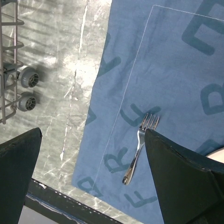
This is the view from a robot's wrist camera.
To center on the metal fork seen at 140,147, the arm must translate right.
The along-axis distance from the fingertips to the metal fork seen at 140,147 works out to 2.6 inches.
